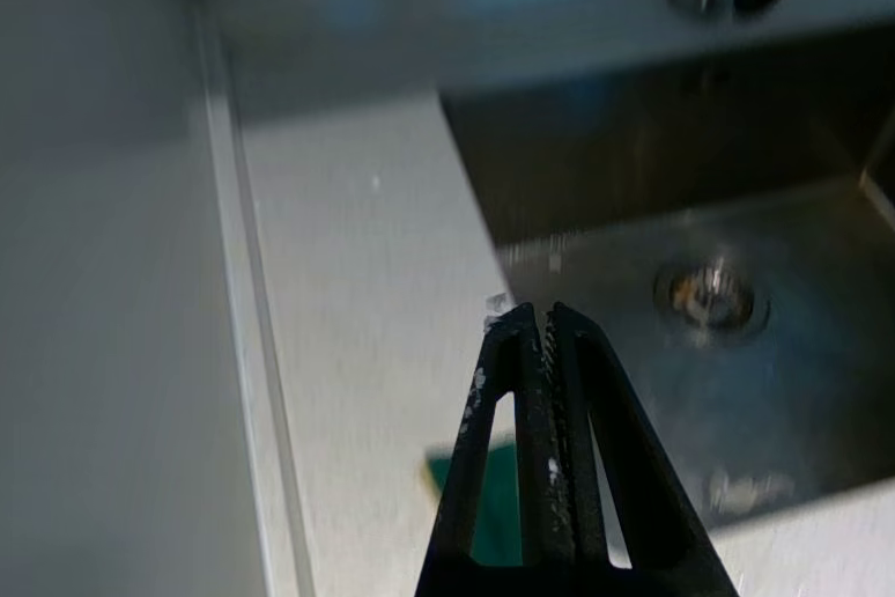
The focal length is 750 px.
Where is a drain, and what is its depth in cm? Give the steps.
Position in the image: (710, 295)
Edge pixels: (657, 277), (767, 311)
Span in the image = sqrt((767 - 657)**2 + (311 - 277)**2) = 115 px
Actual span ~ 11.8 cm
Distance from the camera = focal length * actual span / span in the image = 750 * 11.8 / 115 = 77.0 cm
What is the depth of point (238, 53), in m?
0.58
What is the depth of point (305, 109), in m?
0.55
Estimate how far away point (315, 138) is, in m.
0.53
